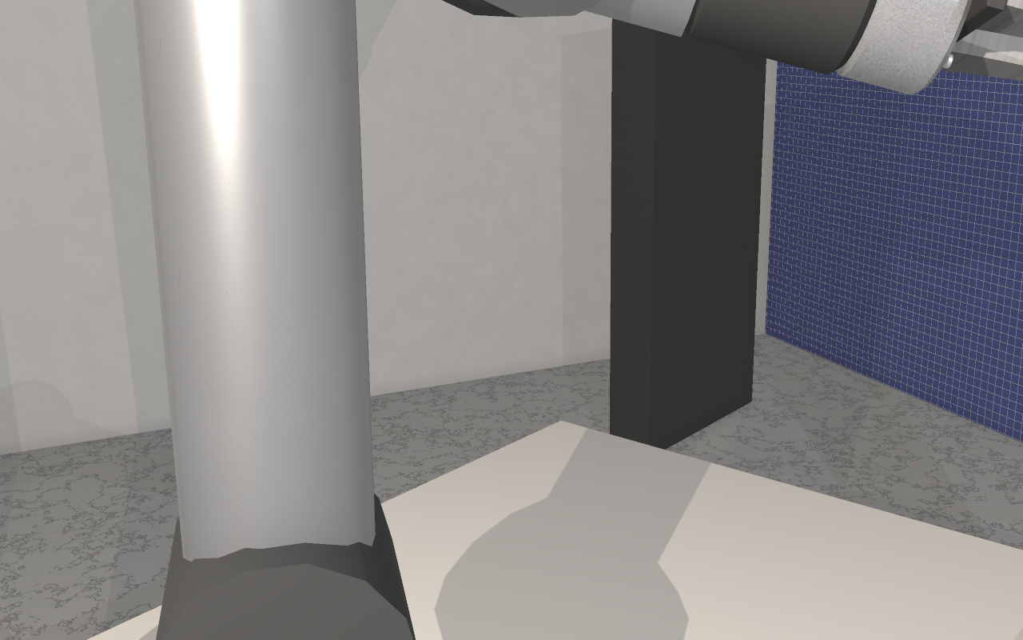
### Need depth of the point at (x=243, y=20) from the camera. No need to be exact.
Roughly 30 centimetres.

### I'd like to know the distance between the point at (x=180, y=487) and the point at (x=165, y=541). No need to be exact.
Roughly 254 centimetres.

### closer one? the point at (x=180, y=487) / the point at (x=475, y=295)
The point at (x=180, y=487).

